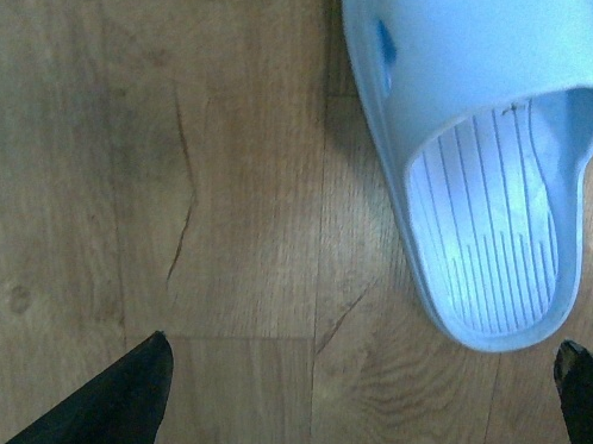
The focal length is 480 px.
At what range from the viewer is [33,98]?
22.8 centimetres

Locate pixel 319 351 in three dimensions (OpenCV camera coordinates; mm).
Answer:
(13, 71, 254)

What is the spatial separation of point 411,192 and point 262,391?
13.8 centimetres

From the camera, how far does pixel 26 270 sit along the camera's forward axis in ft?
0.815

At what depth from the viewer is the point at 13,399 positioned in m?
0.267

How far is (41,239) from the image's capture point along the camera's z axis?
0.244 meters

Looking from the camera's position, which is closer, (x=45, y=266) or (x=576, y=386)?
(x=576, y=386)

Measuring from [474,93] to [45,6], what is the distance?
0.188 metres

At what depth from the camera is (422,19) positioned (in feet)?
0.569

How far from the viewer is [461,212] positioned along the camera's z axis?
0.221 metres

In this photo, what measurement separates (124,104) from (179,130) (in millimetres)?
27

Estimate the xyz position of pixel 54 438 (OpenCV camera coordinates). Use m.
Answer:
(-0.035, 0.031, 0.067)

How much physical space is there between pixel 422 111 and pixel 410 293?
0.349 ft

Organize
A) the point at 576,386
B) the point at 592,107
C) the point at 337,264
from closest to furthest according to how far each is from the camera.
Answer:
the point at 576,386 → the point at 592,107 → the point at 337,264

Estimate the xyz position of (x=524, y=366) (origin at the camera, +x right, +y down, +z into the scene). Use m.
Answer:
(0.126, 0.080, 0.251)

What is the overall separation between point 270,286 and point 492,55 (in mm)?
147

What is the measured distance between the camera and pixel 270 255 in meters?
0.242

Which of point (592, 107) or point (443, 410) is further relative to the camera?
point (443, 410)

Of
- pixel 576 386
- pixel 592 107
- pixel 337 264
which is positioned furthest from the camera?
pixel 337 264

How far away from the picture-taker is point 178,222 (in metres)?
0.239

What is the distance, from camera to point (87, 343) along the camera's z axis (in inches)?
10.12

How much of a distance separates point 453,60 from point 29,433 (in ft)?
0.535

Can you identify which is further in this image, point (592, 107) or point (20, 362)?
point (20, 362)
